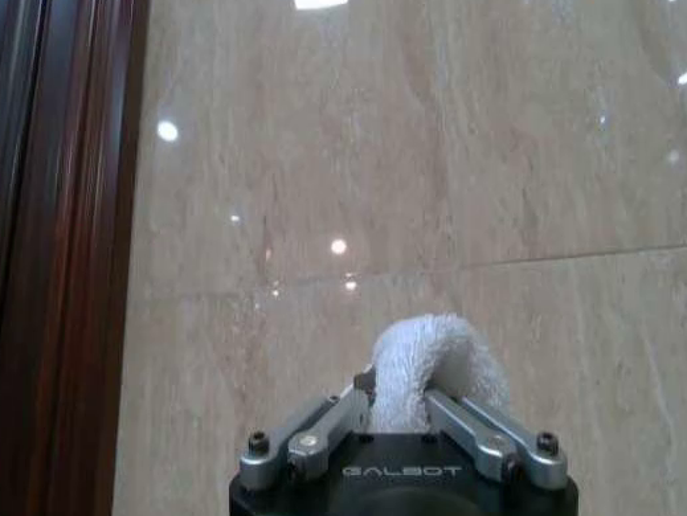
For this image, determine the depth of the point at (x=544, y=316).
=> 301 millimetres.
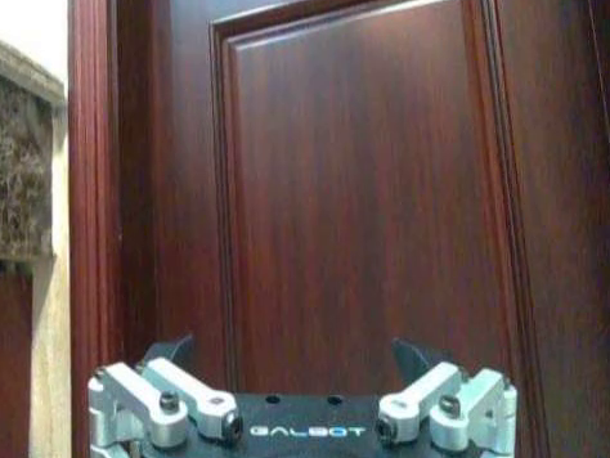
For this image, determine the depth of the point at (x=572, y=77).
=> 629 millimetres.
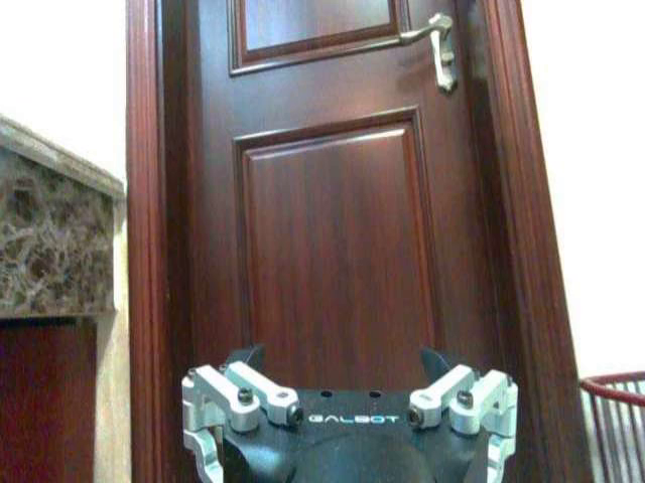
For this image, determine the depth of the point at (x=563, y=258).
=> 634 millimetres.
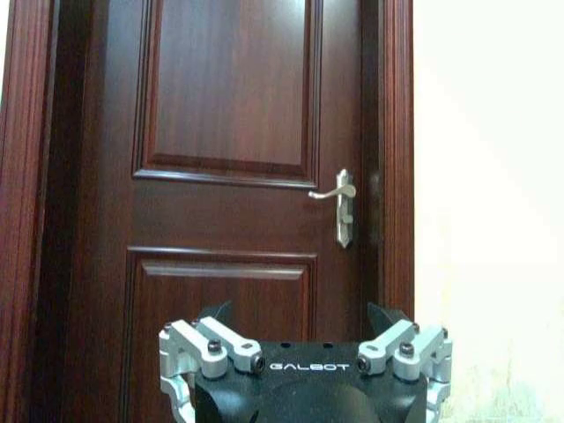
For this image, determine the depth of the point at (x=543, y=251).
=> 715 millimetres.
